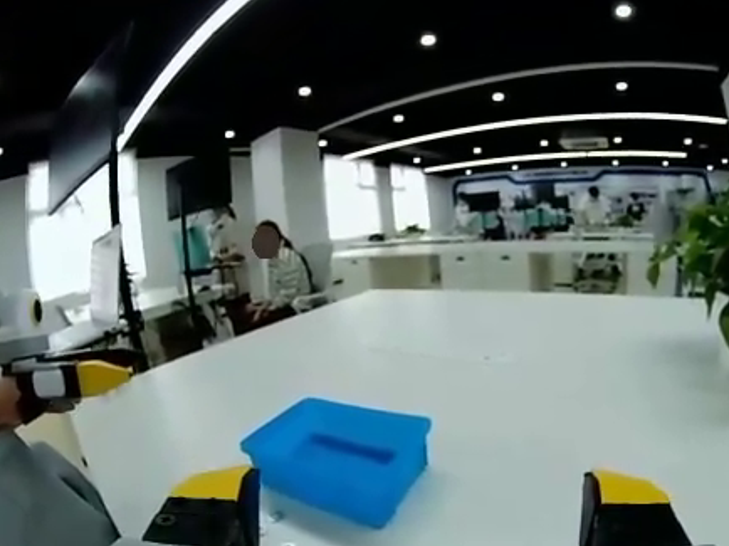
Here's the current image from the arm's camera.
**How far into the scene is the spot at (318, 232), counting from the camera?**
449.7cm from the camera.

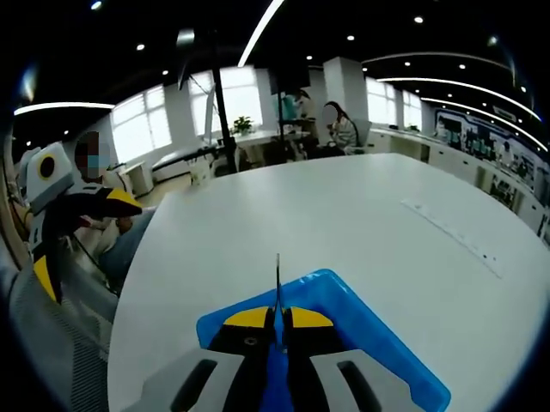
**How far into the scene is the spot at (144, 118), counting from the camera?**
278.0cm from the camera.

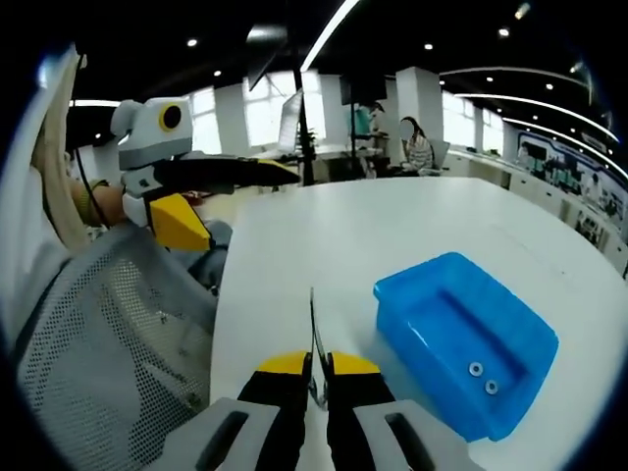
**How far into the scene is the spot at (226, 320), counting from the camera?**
21.4cm from the camera.

